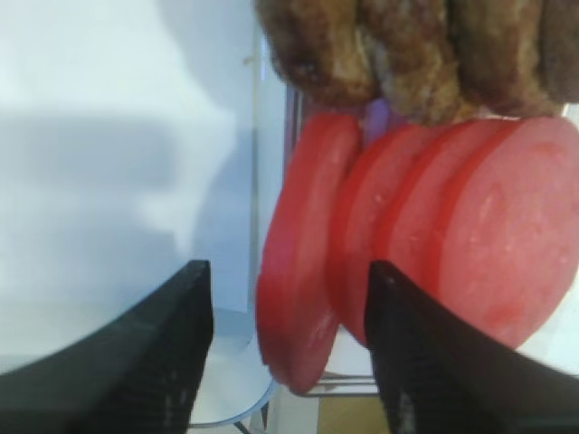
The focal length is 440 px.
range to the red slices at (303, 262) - 0.103 m
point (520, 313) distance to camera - 0.157 m
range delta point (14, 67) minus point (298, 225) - 0.049 m
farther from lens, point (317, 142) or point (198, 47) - point (198, 47)
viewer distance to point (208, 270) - 0.114 m
